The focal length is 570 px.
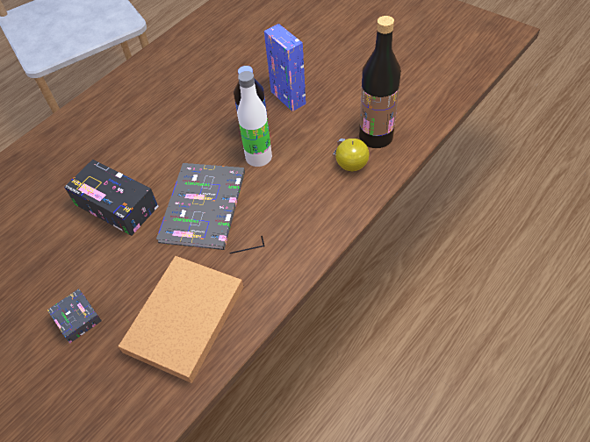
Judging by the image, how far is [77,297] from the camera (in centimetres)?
106.7

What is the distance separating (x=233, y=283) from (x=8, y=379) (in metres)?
0.438

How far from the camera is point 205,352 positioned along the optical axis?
1.006 metres

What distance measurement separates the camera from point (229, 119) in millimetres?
1361

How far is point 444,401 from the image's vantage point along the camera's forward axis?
5.273 ft

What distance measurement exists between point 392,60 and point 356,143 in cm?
18.3

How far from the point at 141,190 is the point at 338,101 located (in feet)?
1.704

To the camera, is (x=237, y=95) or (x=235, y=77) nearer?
(x=237, y=95)

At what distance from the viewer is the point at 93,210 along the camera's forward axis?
3.918 ft

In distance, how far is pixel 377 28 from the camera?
1.064 m

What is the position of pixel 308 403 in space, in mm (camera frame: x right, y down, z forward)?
(38, 517, 1621)

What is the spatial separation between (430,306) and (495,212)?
434 millimetres

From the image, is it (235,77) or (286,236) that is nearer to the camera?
(286,236)

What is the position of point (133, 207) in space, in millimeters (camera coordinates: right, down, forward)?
(-327, -28, 1141)

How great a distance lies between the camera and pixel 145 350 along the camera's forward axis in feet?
3.267

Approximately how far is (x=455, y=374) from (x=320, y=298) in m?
0.452

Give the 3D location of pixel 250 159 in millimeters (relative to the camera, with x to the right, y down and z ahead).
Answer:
(-98, -136, 1255)

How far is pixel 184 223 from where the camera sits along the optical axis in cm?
117.1

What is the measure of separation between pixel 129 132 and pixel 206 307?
0.541 meters

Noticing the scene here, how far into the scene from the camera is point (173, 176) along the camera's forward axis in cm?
126.7
